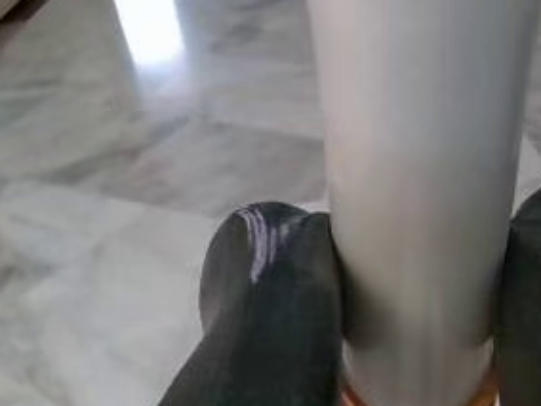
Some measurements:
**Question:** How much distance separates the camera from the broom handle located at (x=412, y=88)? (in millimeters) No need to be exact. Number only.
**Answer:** 70

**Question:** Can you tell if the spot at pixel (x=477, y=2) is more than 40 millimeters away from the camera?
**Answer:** yes

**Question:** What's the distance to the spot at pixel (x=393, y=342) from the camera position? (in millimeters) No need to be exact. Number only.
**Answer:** 93

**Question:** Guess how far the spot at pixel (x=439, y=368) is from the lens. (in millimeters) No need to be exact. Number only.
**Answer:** 96

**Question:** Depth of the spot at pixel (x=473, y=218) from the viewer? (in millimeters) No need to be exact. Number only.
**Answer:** 81

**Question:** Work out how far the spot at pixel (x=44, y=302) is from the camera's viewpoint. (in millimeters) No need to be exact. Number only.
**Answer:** 1317

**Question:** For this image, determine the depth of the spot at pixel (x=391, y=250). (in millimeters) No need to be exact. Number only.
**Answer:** 84

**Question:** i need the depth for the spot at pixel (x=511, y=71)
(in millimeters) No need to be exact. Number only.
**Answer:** 70

